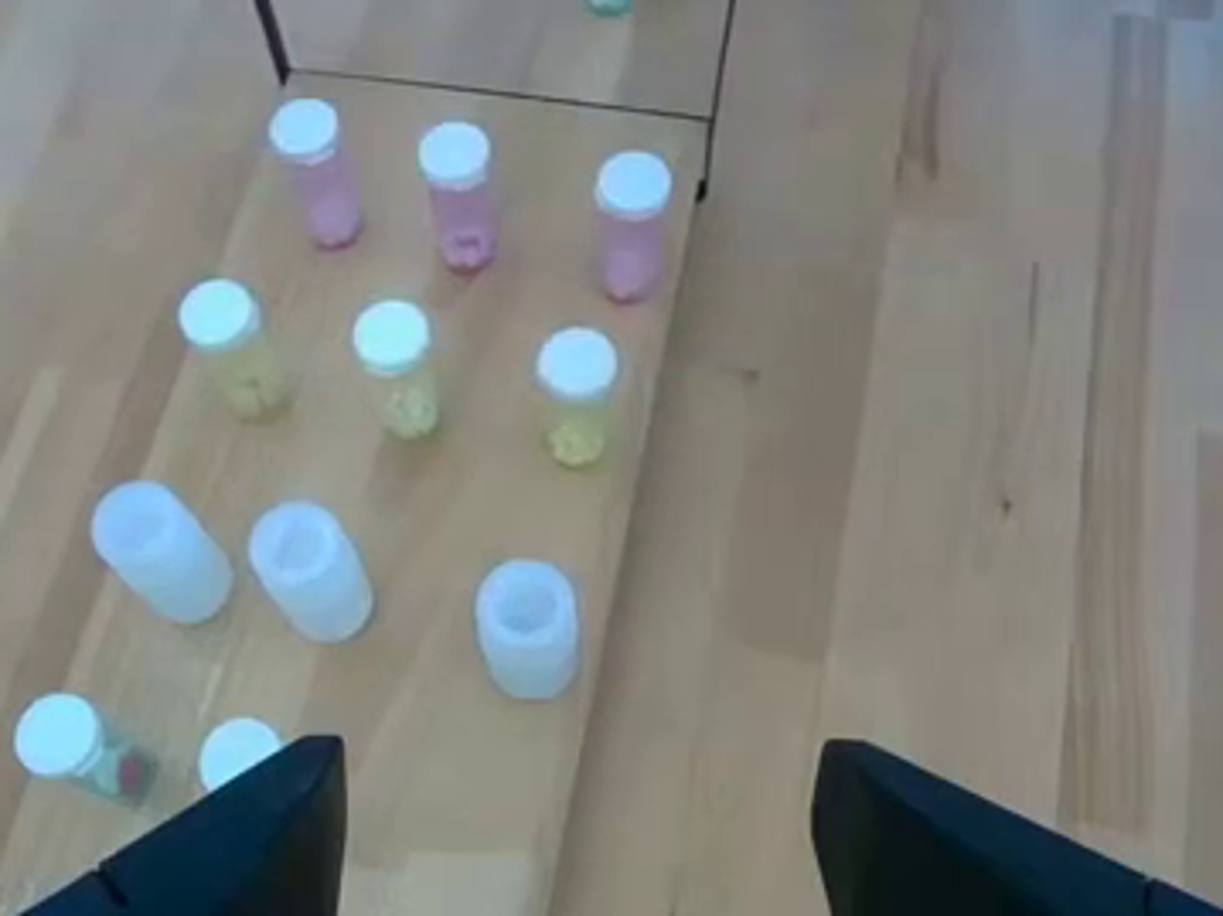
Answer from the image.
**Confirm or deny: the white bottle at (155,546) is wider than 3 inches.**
no

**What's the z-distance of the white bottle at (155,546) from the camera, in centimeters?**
About 37.2 centimeters.

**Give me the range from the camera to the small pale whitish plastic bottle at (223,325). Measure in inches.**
The camera is 15.6 inches from the small pale whitish plastic bottle at (223,325).

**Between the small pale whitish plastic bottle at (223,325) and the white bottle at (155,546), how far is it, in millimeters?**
approx 87 millimeters

